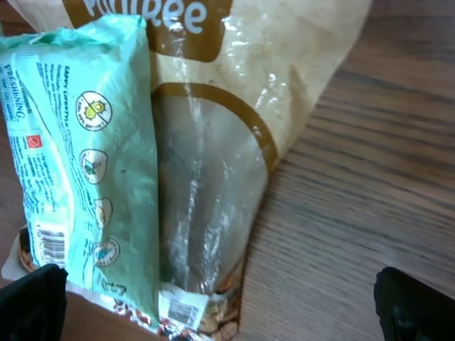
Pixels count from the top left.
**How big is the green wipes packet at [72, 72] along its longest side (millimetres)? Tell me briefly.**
Taking its longest dimension, the green wipes packet at [72, 72] measures about 103 mm.

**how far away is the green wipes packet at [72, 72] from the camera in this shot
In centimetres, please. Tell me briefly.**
The range from the camera to the green wipes packet at [72, 72] is 10.0 cm.

